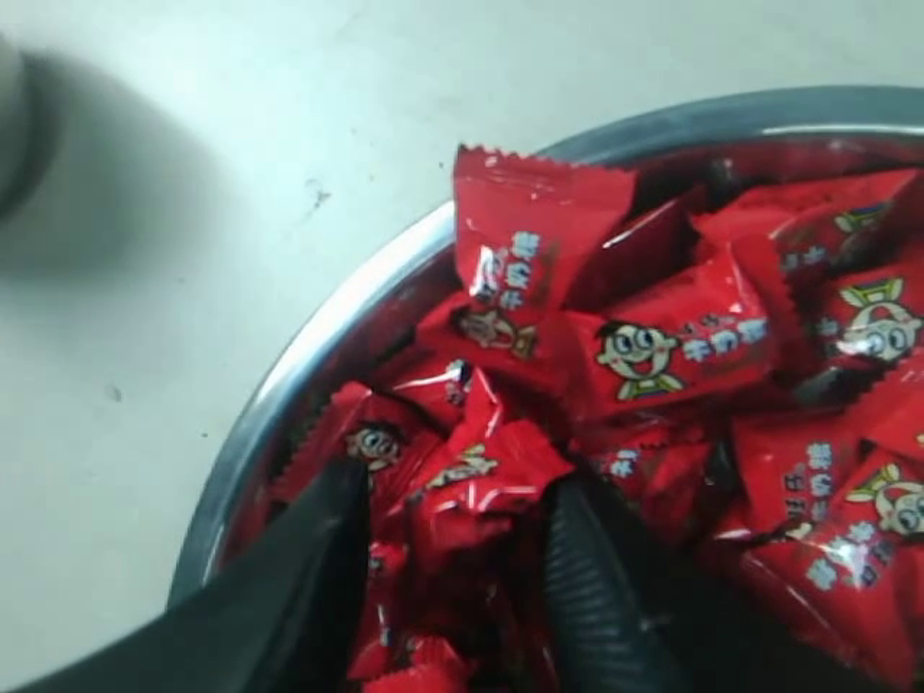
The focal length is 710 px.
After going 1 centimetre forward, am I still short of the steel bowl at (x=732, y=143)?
Yes
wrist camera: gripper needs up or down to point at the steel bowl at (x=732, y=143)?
Up
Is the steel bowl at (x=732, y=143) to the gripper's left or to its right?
Right
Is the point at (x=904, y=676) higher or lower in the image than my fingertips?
Lower
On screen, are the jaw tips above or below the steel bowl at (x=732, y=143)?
Below
